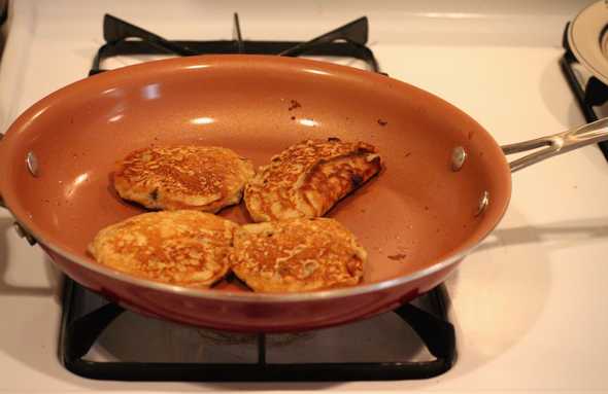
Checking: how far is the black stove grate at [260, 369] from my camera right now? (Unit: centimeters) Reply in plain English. The camera is 62.8 centimetres from the black stove grate at [260, 369].
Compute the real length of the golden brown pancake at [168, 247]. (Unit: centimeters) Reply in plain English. Maybe 8.6 centimetres.
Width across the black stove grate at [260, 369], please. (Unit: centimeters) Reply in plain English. Approximately 22.7 centimetres.
